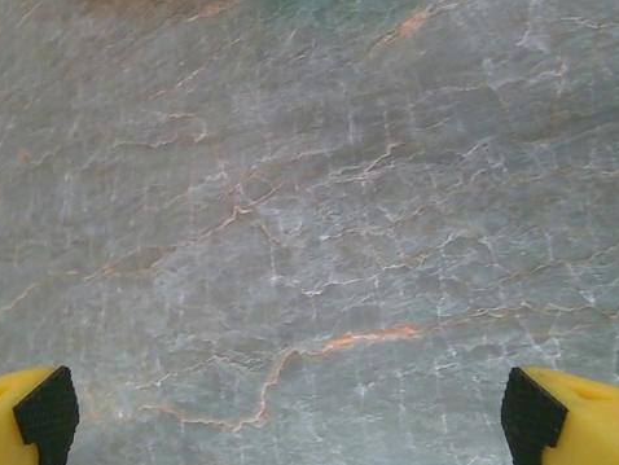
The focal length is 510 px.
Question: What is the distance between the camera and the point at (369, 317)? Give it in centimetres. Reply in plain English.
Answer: The image puts the point at (369, 317) at a depth of 26.4 centimetres.

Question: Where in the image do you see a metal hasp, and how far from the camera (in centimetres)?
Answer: I don't see a metal hasp.

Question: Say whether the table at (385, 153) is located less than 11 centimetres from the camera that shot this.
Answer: nope

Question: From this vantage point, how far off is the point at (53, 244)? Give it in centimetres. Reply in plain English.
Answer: Relative to the camera, the point at (53, 244) sits at a depth of 41.3 centimetres.

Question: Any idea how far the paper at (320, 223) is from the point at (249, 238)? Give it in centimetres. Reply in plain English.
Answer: I can't see the paper here.

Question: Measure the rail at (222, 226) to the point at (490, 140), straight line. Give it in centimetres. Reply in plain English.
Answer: The camera can't see the rail from here.

